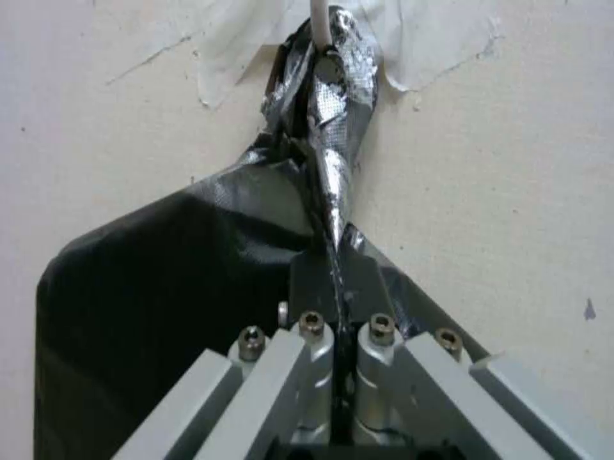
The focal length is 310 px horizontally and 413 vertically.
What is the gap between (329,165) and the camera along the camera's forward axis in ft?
0.41

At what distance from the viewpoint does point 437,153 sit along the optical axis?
5.98 inches

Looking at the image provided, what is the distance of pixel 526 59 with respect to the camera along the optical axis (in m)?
0.14

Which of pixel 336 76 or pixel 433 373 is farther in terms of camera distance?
pixel 336 76

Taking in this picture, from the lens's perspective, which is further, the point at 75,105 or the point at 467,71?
the point at 75,105

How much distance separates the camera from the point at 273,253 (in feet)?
0.43

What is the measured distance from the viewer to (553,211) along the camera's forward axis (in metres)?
0.14

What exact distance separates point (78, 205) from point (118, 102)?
0.06 m

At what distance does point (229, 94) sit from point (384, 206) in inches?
3.79

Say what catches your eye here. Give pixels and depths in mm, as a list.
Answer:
- white hook (318, 22): 120 mm

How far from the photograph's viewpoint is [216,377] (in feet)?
0.25

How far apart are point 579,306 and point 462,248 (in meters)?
0.06

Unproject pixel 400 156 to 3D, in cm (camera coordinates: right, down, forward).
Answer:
(4.6, -2.8, 15.6)

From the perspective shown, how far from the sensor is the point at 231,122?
0.572 ft

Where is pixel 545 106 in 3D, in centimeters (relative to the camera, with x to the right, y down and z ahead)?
(10.7, -4.3, 14.1)

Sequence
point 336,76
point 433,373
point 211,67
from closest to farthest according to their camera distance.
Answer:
point 433,373 < point 336,76 < point 211,67

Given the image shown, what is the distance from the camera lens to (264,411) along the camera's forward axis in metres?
0.07

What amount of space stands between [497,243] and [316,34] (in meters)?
0.11
